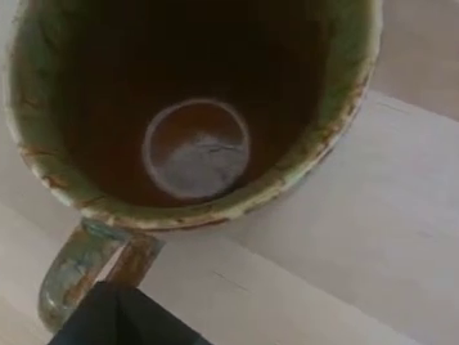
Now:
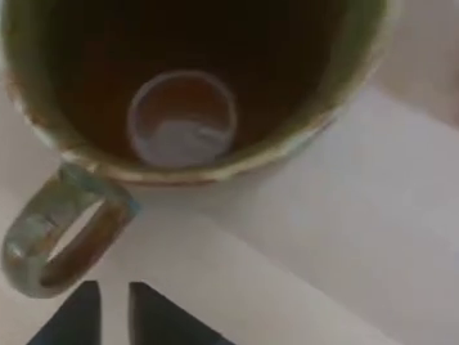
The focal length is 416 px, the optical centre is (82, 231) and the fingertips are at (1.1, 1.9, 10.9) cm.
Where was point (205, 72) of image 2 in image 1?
[213, 101]
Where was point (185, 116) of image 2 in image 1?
[199, 139]
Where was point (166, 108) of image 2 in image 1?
[179, 135]
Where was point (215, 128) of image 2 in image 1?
[230, 146]
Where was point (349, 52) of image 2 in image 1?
[340, 79]
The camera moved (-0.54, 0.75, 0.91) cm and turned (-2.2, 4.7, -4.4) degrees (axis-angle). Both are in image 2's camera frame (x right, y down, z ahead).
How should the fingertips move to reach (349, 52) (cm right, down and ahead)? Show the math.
In image 1: (340, 79)
Lens distortion: small
Without the rotation = (340, 79) rotated by (2.2, -4.7, 4.4) degrees = (309, 87)
Parallax in x = 309 - 349 = -40 px
Pixels from centre = 309 - 82 = 227 px
Depth = (focal length * move right - pixels from centre * move ahead) / parallax = (416 * (-0.54) - 227 * 0.91) / (-40) = (-224.64 - 206.57) / (-40) = -431.21 / (-40) = 10.8 cm
Right of the camera = (x - centre x) * depth / focal length = (349 - 82) * 10.8 / 416 = 6.9 cm
Down from the camera = (y - centre y) * depth / focal length = (52 - 231) * 10.8 / 416 = -4.6 cm
From the fingertips = (right, down, depth) - fingertips = (6.9, -4.6, 10.8) - (1.1, 1.9, 10.9) = (5.8, -6.5, -0.1) cm
Would closing now pinch that exact spot? no
